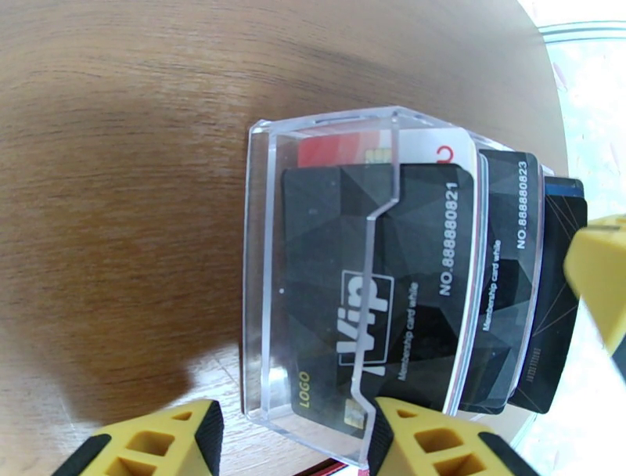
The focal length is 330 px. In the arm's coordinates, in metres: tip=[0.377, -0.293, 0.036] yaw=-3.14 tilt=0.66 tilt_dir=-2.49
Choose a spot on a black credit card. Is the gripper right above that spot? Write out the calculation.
Black credit card: pixel (516, 175)
Going straight down, the gripper lands at: (292, 394)
Gap right in the picture ≈ 0.041 m
Gap up in the picture ≈ 0.069 m
Picture right, in the arm's axes = (cos(yaw), sin(yaw)) = (cos(-3.14), sin(-3.14)) = (-1.000, -0.002)
Picture up, in the arm's axes = (-sin(yaw), cos(yaw)) = (0.002, -1.000)
Move = gap right × picture right + gap up × picture up = 0.041 × (-1.000, -0.002) + 0.069 × (0.002, -1.000) = (-0.041, -0.069) m
Target = tip + move = (0.377, -0.293) + (-0.041, -0.069) = (0.336, -0.362) m
Length of the move = √((-0.041)² + (-0.069)²) = 0.080 m
Lined up (within 0.02 m)? 0.080 ≥ 0.02, so no
